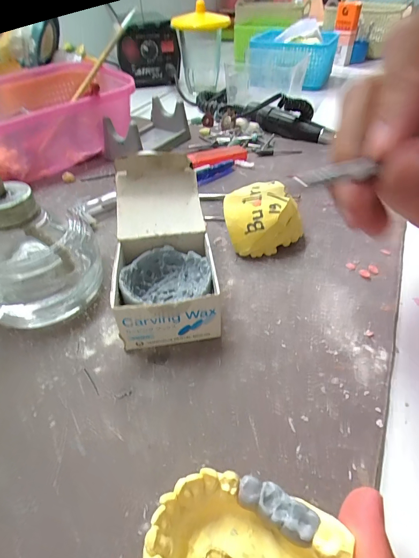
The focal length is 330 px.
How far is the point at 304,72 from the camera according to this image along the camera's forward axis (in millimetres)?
509

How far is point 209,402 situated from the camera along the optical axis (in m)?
0.160

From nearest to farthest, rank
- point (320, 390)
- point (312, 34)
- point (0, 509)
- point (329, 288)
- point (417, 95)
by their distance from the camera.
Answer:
point (417, 95)
point (0, 509)
point (320, 390)
point (329, 288)
point (312, 34)

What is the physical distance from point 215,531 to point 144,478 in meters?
0.041

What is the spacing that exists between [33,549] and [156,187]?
0.187 m

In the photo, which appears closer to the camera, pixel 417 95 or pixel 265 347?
pixel 417 95

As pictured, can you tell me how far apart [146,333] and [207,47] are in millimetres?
490

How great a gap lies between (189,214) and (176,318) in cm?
7.2

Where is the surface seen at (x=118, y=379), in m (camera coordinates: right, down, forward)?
(-0.047, 0.052, 0.170)

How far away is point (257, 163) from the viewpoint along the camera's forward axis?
34.7 cm

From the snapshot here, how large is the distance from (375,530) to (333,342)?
97mm

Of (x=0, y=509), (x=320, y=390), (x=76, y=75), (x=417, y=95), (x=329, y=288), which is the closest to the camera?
(x=417, y=95)

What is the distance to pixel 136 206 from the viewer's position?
20.8 centimetres

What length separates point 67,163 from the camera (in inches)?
13.72

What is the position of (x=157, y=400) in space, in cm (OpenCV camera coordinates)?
(-2.5, 5.9, 16.1)

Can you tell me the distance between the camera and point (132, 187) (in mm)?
214

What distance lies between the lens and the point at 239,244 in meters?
0.229

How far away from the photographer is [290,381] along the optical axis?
0.550ft

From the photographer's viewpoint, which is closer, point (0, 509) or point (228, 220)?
point (0, 509)

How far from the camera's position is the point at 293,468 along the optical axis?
0.140 meters

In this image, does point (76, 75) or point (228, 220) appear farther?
point (76, 75)

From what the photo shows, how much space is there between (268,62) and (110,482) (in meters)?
0.579

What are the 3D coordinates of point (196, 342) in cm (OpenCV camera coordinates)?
(-0.7, 3.6, 18.5)
